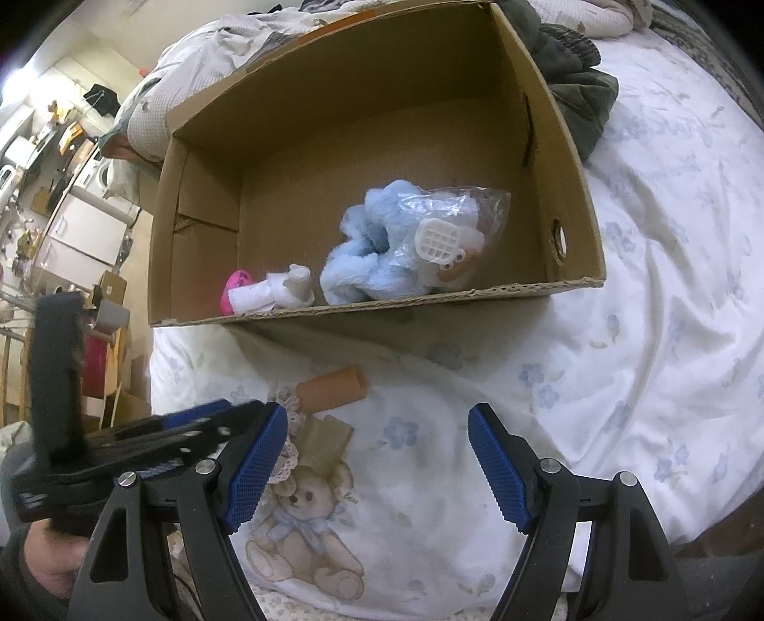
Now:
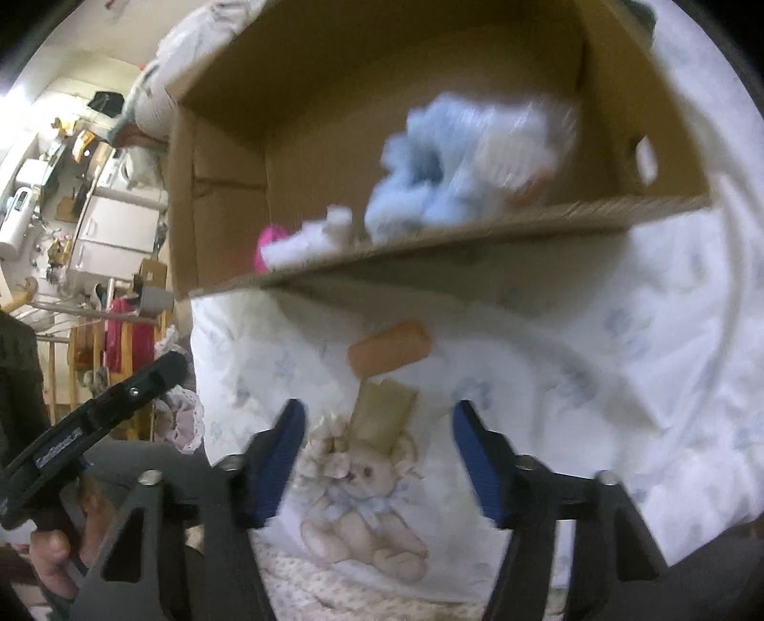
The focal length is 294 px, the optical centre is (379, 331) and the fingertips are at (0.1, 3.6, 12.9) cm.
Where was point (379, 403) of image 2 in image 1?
[321, 435]
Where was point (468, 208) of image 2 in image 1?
[406, 277]
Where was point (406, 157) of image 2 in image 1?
[360, 227]
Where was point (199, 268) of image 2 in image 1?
[172, 299]
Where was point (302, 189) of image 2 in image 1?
[270, 237]
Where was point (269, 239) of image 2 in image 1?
[237, 282]
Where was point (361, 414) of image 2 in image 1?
[306, 444]
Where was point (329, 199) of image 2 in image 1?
[293, 252]
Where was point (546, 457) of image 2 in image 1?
[465, 486]
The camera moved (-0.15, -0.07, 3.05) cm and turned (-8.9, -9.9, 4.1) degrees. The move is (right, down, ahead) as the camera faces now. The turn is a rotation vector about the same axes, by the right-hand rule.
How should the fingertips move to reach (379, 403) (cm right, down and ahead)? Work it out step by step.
Match in image 1: (321, 435)
Lens distortion: too large to triangulate
Estimated depth ~ 17.5 cm
Right of the camera = (x - centre x) * depth / focal length = (379 - 379) * 17.5 / 294 = 0.0 cm
Down from the camera = (y - centre y) * depth / focal length = (403 - 331) * 17.5 / 294 = 4.3 cm
Offset = (right, down, depth) - fingertips = (0.0, 4.3, 17.5) - (0.1, 3.6, 12.9) = (-0.1, 0.7, 4.6) cm
Between the fingers? no
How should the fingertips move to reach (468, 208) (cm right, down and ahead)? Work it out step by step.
Match in image 1: (406, 277)
Lens distortion: too large to triangulate
Estimated depth ~ 12.2 cm
Right of the camera ~ 4.1 cm
Down from the camera ~ -5.7 cm
Offset = (right, down, depth) - fingertips = (4.1, -5.7, 12.2) - (0.1, 3.6, 12.9) = (4.0, -9.3, -0.7) cm
Between the fingers? no
